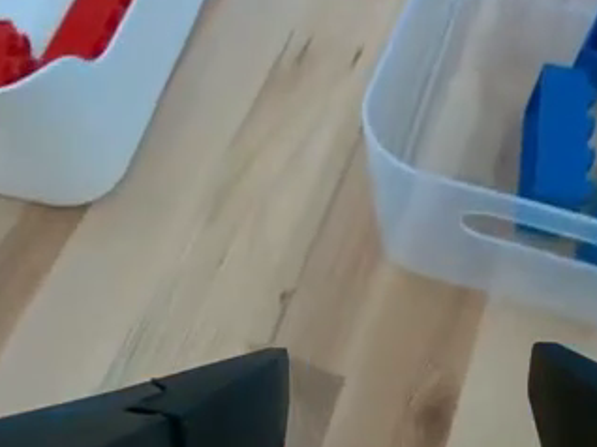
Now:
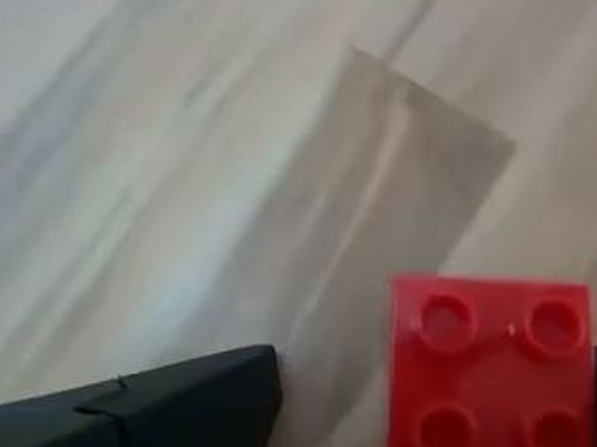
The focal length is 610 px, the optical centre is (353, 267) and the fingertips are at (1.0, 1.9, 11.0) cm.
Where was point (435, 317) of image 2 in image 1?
out of view
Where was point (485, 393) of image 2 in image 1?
out of view
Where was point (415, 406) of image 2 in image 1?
out of view
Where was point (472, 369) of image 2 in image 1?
out of view
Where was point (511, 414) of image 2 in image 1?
out of view
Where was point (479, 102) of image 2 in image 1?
[321, 359]
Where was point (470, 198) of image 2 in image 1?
[324, 416]
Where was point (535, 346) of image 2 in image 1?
out of view
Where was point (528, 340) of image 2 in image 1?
out of view
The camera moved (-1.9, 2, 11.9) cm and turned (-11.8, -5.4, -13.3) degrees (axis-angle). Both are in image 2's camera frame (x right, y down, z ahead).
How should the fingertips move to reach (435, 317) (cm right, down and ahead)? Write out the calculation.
Match in image 1: out of view, so can't triangulate
Depth by eye ≈ 9.7 cm
Right of the camera = (x - centre x) × depth / focal length = (435 - 353) × 9.7 / 610 = 1.3 cm
Down from the camera = (y - centre y) × depth / focal length = (317 - 267) × 9.7 / 610 = 0.8 cm
From the fingertips = (right, down, depth) - fingertips = (1.3, 0.8, 9.7) - (1.0, 1.9, 11.0) = (0.3, -1.1, -1.3) cm
Would the fingertips close on that exact spot? maybe
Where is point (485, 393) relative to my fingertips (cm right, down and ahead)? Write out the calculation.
Match in image 1: out of view, so can't triangulate
Depth by eye ≈ 9.3 cm
Right of the camera = (x - centre x) × depth / focal length = (485 - 353) × 9.3 / 610 = 2.0 cm
Down from the camera = (y - centre y) × depth / focal length = (393 - 267) × 9.3 / 610 = 1.9 cm
From the fingertips = (right, down, depth) - fingertips = (2.0, 1.9, 9.3) - (1.0, 1.9, 11.0) = (1.0, 0.0, -1.7) cm
Would the fingertips close on that exact spot? yes
